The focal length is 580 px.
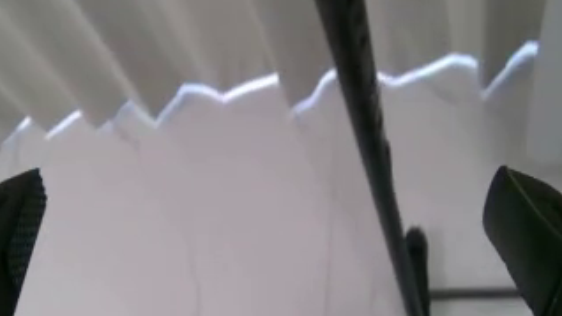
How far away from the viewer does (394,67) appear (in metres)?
1.39

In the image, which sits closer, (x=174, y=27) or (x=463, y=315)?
(x=463, y=315)

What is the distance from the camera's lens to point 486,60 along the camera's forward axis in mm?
1280

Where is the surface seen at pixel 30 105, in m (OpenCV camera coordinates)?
(-0.669, -0.142, 1.478)

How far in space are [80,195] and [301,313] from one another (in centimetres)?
68.1

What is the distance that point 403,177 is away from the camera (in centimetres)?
122.3

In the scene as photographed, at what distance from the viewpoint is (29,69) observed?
137.7 cm

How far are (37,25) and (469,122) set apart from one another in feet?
3.16

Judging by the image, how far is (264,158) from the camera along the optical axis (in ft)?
4.42

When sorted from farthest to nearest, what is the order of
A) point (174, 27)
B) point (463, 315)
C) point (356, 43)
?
point (174, 27) > point (463, 315) > point (356, 43)

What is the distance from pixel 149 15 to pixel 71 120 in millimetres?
480

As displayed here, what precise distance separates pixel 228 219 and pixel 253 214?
58 mm

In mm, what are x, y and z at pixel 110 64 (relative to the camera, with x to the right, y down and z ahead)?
(-401, -217, 1319)

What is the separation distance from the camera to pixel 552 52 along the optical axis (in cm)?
64.4

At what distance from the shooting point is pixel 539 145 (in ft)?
2.46

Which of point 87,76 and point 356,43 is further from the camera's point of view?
point 87,76

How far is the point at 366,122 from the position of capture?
1.743 feet

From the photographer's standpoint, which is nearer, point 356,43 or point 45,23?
point 356,43

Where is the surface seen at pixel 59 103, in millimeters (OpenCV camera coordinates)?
(-590, -145, 1476)

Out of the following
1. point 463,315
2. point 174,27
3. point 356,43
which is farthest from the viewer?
point 174,27

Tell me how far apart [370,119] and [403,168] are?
2.401 feet

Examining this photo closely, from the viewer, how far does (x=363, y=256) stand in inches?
44.75

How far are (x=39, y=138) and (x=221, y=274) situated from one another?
769mm
